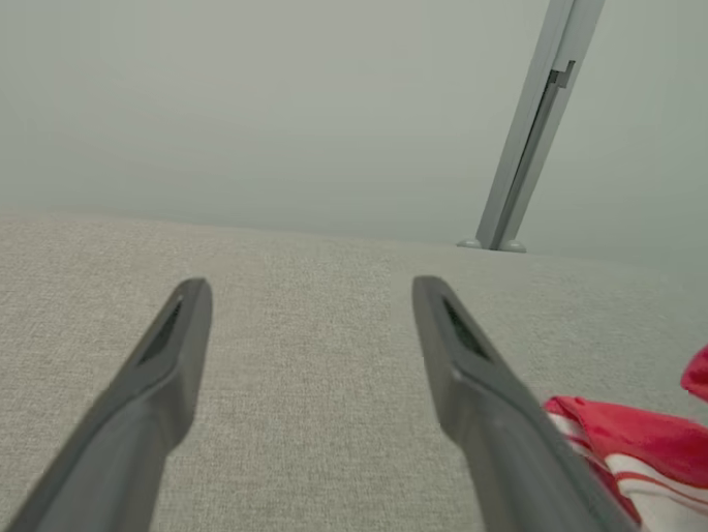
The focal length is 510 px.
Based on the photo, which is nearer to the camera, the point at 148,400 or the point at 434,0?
the point at 148,400

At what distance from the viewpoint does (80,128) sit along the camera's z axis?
625 millimetres

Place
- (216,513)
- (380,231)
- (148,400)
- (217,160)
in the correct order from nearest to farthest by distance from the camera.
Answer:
(148,400)
(216,513)
(217,160)
(380,231)

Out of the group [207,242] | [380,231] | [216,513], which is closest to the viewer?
[216,513]

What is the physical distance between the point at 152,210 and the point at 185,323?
66.2 cm

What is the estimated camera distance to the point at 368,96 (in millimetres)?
649

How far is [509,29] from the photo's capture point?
0.628m

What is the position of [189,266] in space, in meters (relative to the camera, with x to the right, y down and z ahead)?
(-0.116, 0.000, 0.354)

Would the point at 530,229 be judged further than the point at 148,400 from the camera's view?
Yes

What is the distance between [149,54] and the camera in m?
0.592

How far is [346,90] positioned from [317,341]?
43.5cm

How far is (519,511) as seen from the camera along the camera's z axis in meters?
0.064

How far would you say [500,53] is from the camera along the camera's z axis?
2.103 feet

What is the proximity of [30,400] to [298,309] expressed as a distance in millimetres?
154

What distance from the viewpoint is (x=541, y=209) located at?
2.510 feet

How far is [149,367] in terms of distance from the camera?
0.077 meters

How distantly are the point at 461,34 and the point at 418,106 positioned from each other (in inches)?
3.88

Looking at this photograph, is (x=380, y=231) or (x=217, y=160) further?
(x=380, y=231)

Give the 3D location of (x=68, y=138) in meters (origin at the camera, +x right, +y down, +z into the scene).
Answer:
(-0.370, -0.167, 0.630)

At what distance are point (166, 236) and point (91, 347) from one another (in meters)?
0.144

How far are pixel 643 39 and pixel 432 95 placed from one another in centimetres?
27.9

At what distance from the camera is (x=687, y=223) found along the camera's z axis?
0.793 m

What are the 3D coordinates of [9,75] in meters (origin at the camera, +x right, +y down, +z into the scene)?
(-0.420, -0.234, 0.582)
